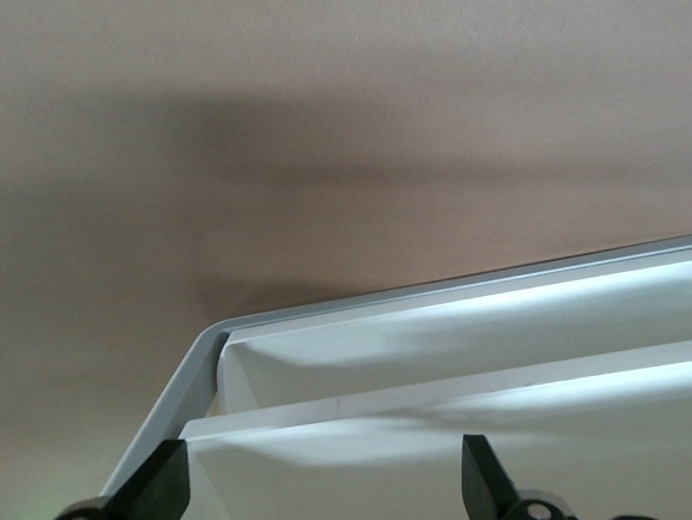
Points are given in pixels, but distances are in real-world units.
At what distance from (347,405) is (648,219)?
0.175 metres

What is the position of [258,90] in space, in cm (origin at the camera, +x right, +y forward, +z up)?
(-3.9, 21.1, 7.6)

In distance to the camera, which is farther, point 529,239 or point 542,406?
point 529,239

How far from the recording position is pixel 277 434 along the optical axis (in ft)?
0.575

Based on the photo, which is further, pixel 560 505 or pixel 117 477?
pixel 117 477

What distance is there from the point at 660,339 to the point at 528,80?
0.139 metres

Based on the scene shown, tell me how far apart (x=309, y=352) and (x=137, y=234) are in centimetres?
10.9

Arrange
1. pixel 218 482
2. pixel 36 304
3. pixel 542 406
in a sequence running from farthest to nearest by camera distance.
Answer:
pixel 36 304, pixel 218 482, pixel 542 406

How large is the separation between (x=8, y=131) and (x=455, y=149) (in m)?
0.212

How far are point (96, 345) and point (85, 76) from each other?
153 mm

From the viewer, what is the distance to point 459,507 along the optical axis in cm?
18.3

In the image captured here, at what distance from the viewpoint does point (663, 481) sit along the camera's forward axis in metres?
0.169

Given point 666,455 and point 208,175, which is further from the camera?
point 208,175

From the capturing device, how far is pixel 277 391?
0.814 ft

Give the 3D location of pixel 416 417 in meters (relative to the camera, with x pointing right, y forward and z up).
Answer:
(0.026, 0.167, -0.057)

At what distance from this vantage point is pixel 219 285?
25.6 cm

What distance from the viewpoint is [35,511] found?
350mm

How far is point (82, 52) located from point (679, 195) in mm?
285

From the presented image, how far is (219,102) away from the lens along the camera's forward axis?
0.214 metres

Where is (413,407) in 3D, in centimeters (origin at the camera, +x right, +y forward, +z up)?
(2.4, 16.6, -5.3)

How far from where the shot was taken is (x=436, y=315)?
229mm

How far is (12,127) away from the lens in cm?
22.3

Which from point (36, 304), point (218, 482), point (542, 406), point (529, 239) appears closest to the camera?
point (542, 406)
